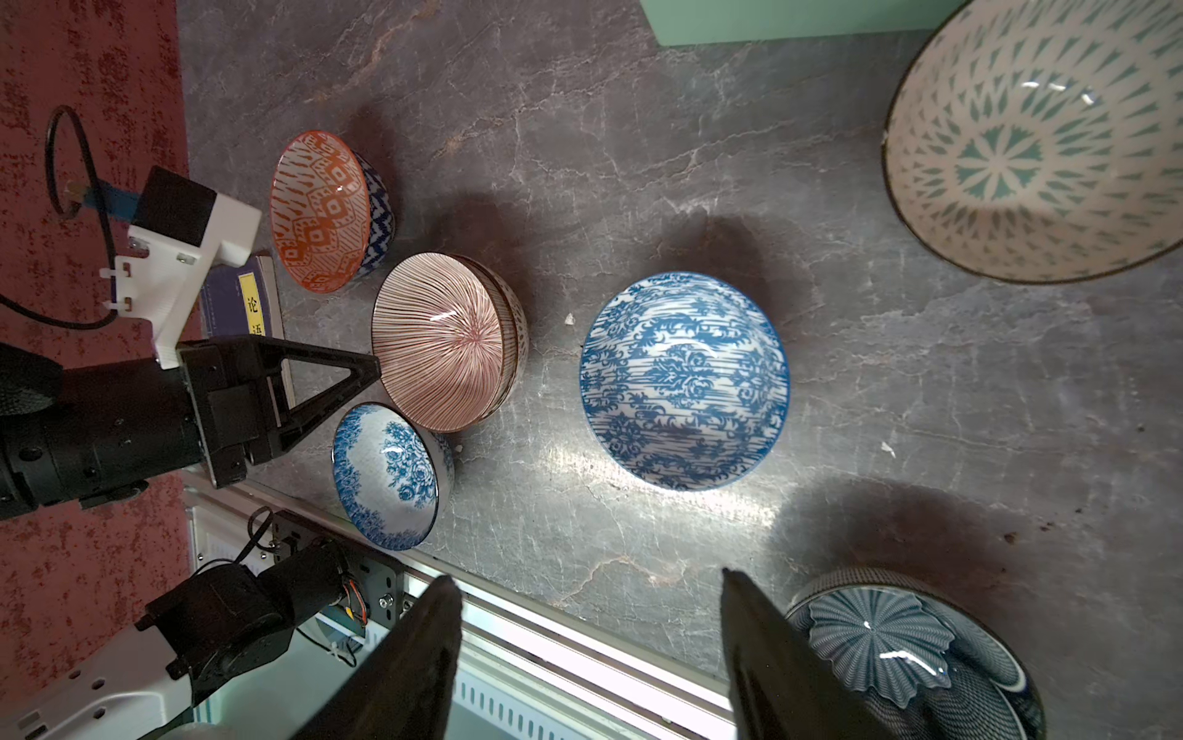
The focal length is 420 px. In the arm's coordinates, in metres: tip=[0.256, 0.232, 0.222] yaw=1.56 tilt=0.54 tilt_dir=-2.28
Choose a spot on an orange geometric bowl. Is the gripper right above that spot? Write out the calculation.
Orange geometric bowl: pixel (318, 186)
Going straight down, the gripper lands at: (711, 411)
Offset right in the picture ≈ -0.338 m
Offset up in the picture ≈ 0.158 m
Picture right, in the arm's axes = (cos(yaw), sin(yaw)) = (cos(1.56), sin(1.56)) = (0.011, 1.000)
Picture up, in the arm's axes = (-sin(yaw), cos(yaw)) = (-1.000, 0.011)
Move = offset right * picture right + offset up * picture up = -0.338 * (0.011, 1.000) + 0.158 * (-1.000, 0.011) = (-0.162, -0.336) m
Target = tip + move = (0.256, 0.232) + (-0.162, -0.336) = (0.094, -0.104) m
Length of the move = sqrt((-0.162)^2 + (-0.336)^2) = 0.373 m
Lined up (within 0.02 m)? 0.373 >= 0.02, so no
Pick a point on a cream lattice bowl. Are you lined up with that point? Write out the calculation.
Cream lattice bowl: pixel (1032, 142)
Going straight down, the gripper lands at: (711, 411)
Offset right in the picture ≈ 0.147 m
Offset up in the picture ≈ 0.141 m
Picture right, in the arm's axes = (cos(yaw), sin(yaw)) = (cos(1.56), sin(1.56)) = (0.011, 1.000)
Picture up, in the arm's axes = (-sin(yaw), cos(yaw)) = (-1.000, 0.011)
Move = offset right * picture right + offset up * picture up = 0.147 * (0.011, 1.000) + 0.141 * (-1.000, 0.011) = (-0.139, 0.149) m
Target = tip + move = (0.256, 0.232) + (-0.139, 0.149) = (0.117, 0.381) m
Length of the move = sqrt((-0.139)^2 + 0.149^2) = 0.204 m
Lined up (within 0.02 m)? 0.204 >= 0.02, so no
